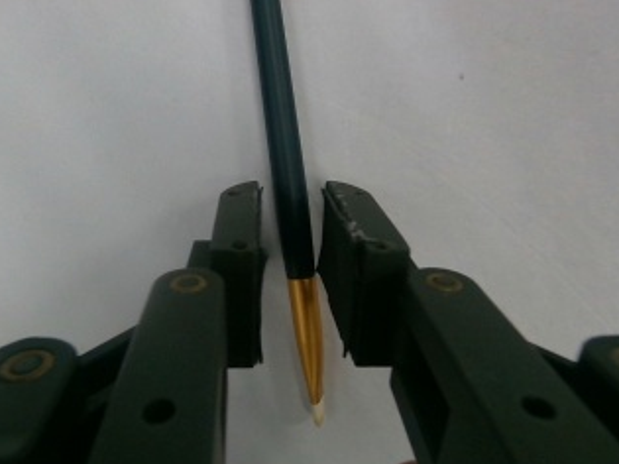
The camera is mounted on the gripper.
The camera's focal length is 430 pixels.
Are the camera and the dark pencil located at 285,166 separated by more than 4.8 cm?
(A) Yes (B) No

(A)

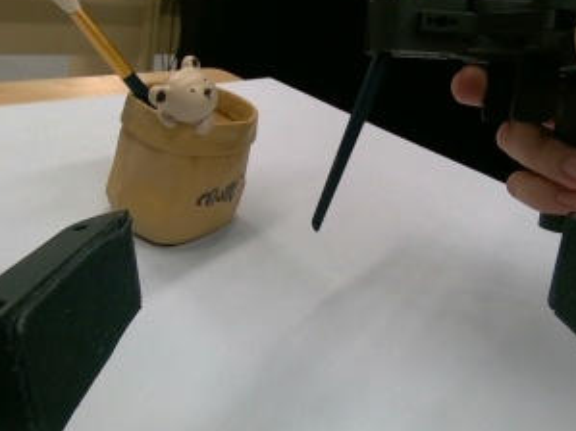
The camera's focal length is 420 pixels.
Are the camera and the spot at 104,418 separated by more than 40 cm?
(A) Yes (B) No

(B)

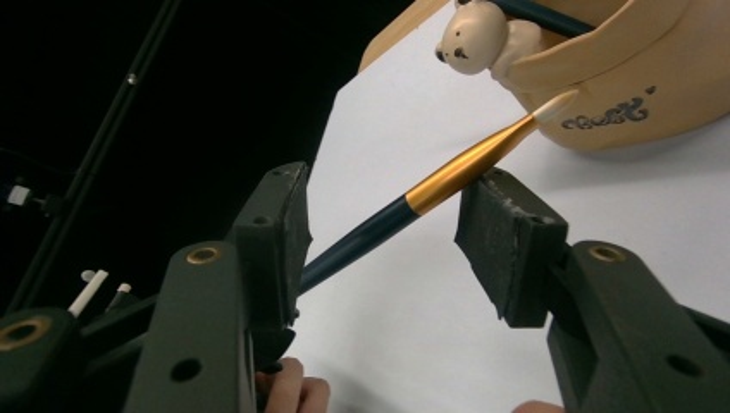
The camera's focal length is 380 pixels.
Are the camera and the paintbrush located at 448,176 separated by more than 4 cm?
(A) No (B) Yes

(B)

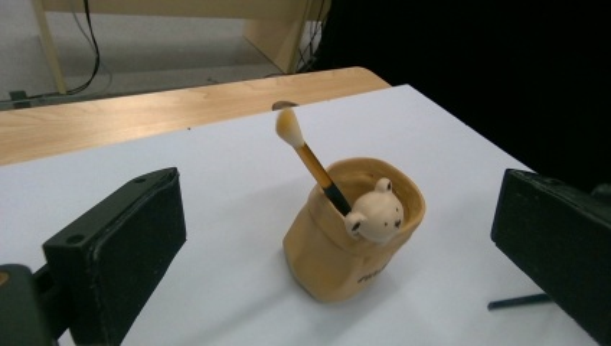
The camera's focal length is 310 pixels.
Are the camera and the thin dark stick located at 516,302 separated by more than 40 cm?
(A) No (B) Yes

(A)

